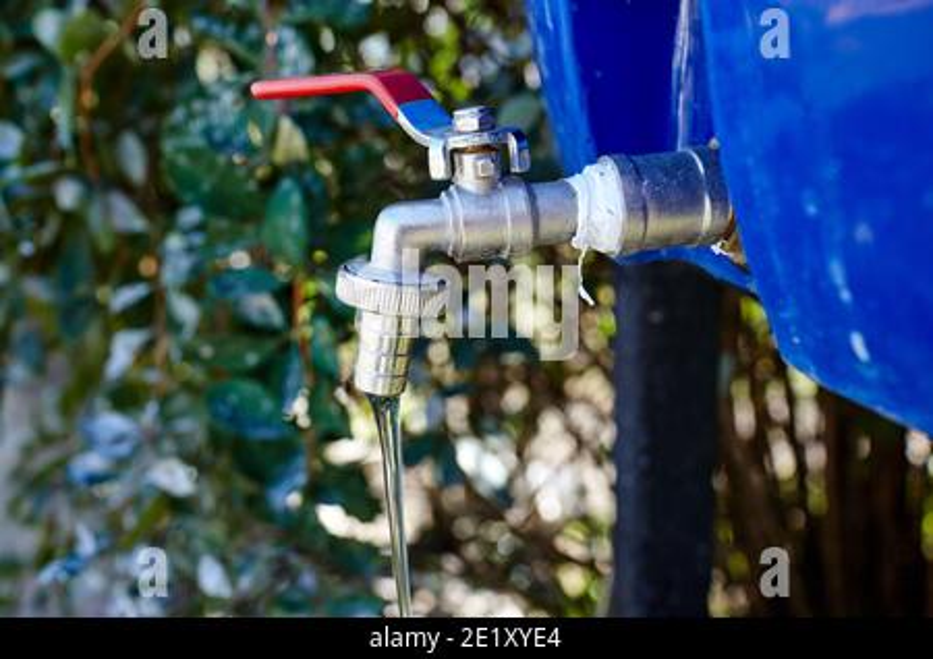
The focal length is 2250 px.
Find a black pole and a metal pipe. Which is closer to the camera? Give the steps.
Black pole: at (664, 438), depth ≈ 90.5 cm
Metal pipe: at (521, 228), depth ≈ 62.6 cm
Compare the depths: 62.6 < 90.5
Closer to the camera: metal pipe
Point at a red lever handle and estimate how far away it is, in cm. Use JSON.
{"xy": [378, 86], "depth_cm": 66.1}
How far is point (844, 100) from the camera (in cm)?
55.7
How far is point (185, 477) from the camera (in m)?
0.976
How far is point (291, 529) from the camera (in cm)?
95.6
